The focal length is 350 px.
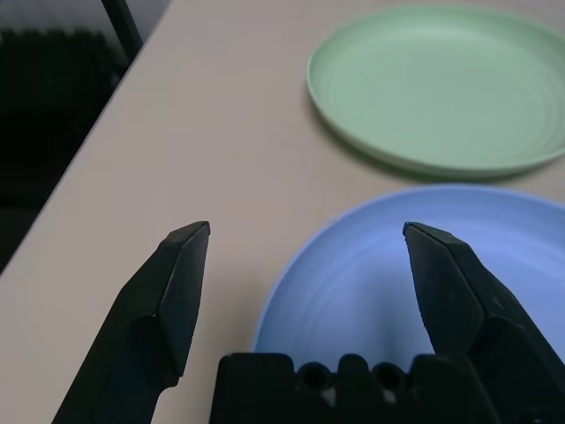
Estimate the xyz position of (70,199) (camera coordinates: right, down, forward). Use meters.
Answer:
(-0.146, -0.008, 0.236)

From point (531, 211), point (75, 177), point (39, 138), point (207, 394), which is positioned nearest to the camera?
point (207, 394)

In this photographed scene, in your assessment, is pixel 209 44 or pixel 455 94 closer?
pixel 455 94

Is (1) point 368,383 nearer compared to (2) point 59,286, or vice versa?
(1) point 368,383

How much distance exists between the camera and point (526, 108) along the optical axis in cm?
23.8

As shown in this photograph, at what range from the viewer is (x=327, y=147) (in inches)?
9.50

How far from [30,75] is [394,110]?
1.529m

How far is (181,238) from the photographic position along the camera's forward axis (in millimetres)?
102

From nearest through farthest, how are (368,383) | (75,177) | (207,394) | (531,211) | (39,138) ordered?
(368,383)
(207,394)
(531,211)
(75,177)
(39,138)

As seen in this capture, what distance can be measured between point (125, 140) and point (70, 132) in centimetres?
112.5

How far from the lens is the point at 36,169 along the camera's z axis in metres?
1.104

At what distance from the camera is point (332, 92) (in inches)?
10.46

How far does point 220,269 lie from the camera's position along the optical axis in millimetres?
191

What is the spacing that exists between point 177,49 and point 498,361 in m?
0.368

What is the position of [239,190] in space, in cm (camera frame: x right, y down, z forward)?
(-2.8, -1.4, 22.5)

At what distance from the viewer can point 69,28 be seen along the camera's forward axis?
1.725 meters

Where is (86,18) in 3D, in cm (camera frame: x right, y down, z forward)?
(-93.4, -91.3, 163.7)

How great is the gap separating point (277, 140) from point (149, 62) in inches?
7.13

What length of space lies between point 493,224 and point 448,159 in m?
0.055

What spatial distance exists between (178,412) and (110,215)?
130 millimetres

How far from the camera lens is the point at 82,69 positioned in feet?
4.198

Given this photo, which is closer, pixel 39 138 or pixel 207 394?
pixel 207 394

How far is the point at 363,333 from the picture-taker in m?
0.162
